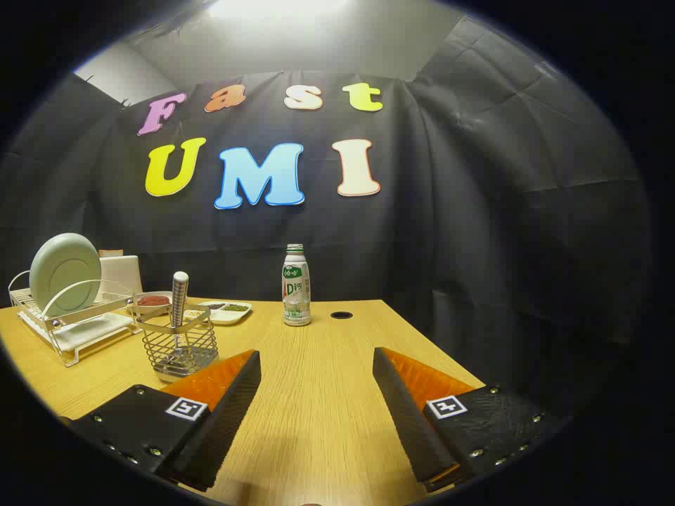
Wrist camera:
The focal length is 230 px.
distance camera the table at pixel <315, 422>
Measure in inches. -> 6.1
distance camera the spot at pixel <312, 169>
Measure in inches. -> 32.9
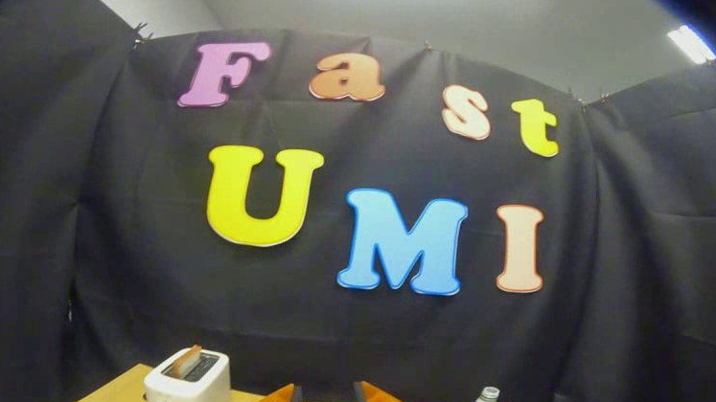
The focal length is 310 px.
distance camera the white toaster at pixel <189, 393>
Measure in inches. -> 14.3
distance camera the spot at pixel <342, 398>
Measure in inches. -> 28.3
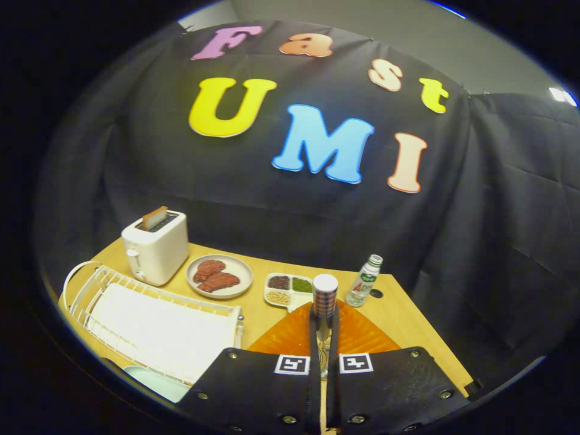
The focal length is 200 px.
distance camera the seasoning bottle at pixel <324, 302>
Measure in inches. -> 3.8
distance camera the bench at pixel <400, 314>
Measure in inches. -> 18.3
